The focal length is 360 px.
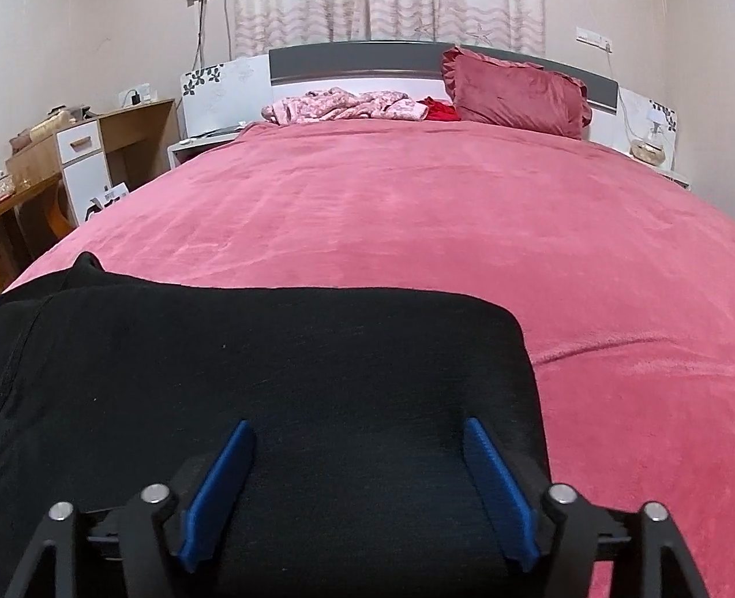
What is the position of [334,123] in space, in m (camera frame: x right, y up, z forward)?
(-0.108, 0.615, 1.126)

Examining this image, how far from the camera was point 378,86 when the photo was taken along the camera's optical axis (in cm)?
149.5

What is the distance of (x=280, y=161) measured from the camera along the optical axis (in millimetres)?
555

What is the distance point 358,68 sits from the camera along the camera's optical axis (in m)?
1.454

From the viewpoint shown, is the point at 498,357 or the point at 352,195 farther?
the point at 352,195

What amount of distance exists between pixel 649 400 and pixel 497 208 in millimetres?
255

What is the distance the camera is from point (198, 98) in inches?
60.44

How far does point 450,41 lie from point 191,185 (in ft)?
5.144

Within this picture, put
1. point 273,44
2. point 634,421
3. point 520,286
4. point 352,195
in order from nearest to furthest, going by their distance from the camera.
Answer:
point 634,421 → point 520,286 → point 352,195 → point 273,44

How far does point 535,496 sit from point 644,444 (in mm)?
107

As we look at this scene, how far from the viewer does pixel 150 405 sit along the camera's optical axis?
0.113 m

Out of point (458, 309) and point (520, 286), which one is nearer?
point (458, 309)

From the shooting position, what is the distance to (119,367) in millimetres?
124

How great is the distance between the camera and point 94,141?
43.74 inches

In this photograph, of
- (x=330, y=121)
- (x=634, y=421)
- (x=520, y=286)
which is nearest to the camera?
(x=634, y=421)

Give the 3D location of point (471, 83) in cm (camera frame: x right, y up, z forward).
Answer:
(47.8, 99.8, 136.0)

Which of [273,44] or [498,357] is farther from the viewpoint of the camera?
[273,44]

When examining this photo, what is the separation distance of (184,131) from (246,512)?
2202 millimetres

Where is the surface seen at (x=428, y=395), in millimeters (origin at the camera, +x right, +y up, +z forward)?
(21, -33, 118)

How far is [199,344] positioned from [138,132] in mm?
2180

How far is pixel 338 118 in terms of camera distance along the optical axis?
1.289 meters

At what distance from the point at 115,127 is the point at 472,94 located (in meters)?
1.745

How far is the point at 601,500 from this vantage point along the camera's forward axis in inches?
3.89
